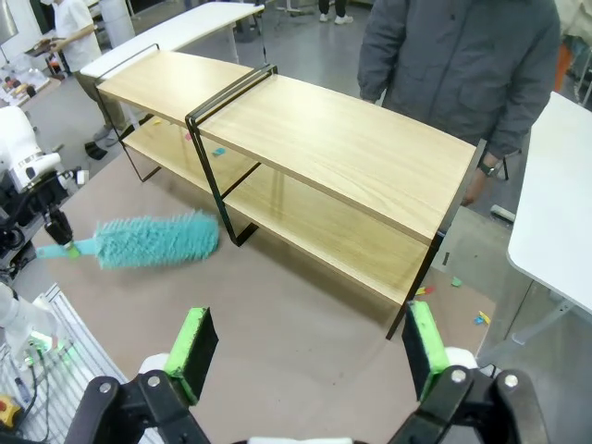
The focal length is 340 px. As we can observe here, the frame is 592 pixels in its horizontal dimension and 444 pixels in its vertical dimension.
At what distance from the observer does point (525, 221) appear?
75.6cm

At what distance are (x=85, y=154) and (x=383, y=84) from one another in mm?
2782

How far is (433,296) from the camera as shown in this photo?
0.659 metres

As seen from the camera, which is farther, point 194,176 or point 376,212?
point 194,176

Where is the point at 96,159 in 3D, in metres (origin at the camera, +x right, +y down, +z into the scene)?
(-1.719, -0.590, 2.468)

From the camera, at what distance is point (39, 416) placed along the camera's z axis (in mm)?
635

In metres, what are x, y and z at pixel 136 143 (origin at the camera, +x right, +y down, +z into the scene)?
(-0.422, -0.222, 0.789)

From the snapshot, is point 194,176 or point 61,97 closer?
point 194,176

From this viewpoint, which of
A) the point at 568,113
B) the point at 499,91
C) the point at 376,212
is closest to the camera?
the point at 376,212

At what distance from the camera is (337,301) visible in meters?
0.680

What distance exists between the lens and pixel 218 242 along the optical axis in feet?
2.579

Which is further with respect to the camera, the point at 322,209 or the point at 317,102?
the point at 322,209

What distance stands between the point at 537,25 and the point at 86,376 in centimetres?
135.2

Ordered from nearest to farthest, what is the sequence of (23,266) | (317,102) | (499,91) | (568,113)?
(317,102)
(499,91)
(568,113)
(23,266)

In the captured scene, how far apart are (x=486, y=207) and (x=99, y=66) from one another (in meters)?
2.507

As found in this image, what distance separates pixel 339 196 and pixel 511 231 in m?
1.689

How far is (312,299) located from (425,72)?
0.574 metres

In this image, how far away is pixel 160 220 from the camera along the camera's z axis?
27.02 inches

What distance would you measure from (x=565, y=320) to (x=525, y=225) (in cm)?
104.2

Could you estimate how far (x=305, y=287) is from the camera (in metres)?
0.703

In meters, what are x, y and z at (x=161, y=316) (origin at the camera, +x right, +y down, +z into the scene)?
(-0.300, 0.196, 0.680)

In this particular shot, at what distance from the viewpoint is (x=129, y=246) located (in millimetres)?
640

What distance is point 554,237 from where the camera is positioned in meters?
0.718
